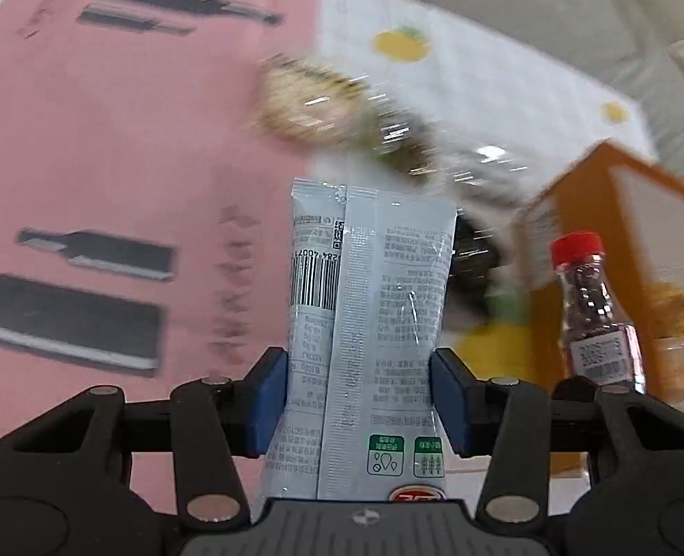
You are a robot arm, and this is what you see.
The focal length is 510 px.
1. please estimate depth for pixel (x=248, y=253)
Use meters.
approx. 0.306 m
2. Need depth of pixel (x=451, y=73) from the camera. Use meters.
approx. 0.472 m
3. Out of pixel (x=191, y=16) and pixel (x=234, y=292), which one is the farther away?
pixel (x=191, y=16)
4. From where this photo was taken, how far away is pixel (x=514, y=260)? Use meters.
approx. 0.384 m
